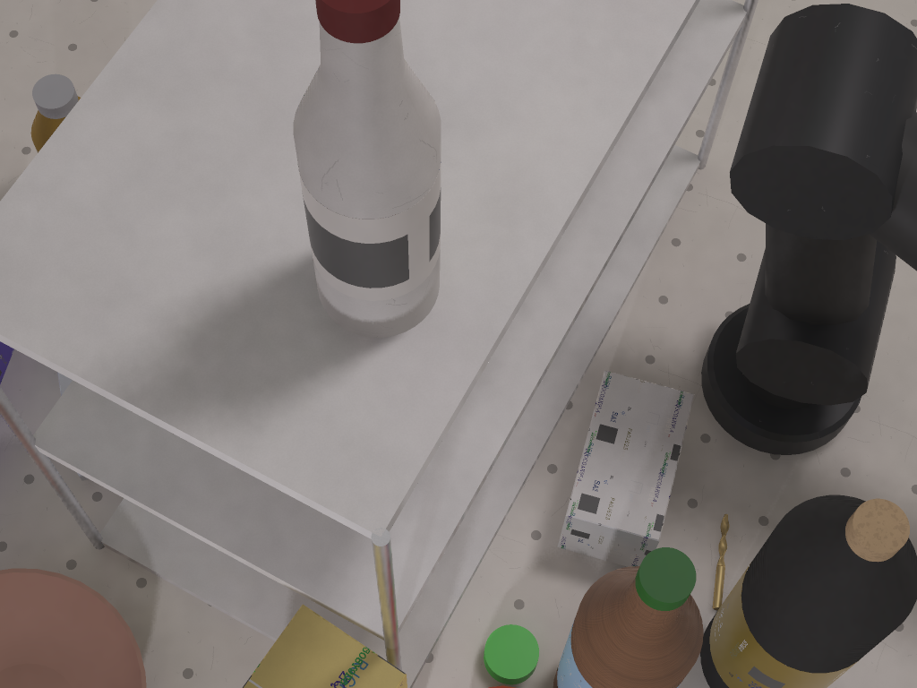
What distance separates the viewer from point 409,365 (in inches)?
27.64

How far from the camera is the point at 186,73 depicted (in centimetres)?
77.0

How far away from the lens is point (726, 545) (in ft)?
3.57

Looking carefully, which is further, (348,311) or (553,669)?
(553,669)

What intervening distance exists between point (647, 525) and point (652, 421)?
0.255 feet

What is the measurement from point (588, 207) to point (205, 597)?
392 mm

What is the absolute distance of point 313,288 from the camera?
71.8 centimetres

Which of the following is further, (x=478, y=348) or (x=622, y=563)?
(x=622, y=563)

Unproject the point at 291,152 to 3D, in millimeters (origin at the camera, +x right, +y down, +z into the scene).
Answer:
(-85, -98, 751)

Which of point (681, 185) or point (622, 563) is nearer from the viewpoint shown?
point (622, 563)

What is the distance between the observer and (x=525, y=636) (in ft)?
3.41

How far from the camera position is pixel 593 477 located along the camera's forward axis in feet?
3.38

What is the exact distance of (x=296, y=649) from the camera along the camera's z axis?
844mm

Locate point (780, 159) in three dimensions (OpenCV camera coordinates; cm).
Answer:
(17.5, -10.0, 79.9)

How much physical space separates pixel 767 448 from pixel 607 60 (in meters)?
0.43

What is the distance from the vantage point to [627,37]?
0.78 meters

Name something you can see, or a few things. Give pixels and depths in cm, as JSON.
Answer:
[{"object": "cap", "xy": [511, 654], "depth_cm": 103.5}]

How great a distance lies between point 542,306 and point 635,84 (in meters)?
0.20
